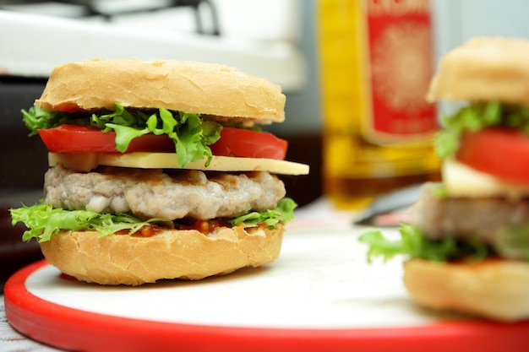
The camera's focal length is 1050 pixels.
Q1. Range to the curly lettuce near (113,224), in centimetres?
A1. 41.0 centimetres

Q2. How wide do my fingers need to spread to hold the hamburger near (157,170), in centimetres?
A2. 10.3 centimetres

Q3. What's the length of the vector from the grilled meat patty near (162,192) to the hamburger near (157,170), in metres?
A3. 0.013 metres

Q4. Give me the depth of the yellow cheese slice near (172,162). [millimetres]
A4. 412 millimetres

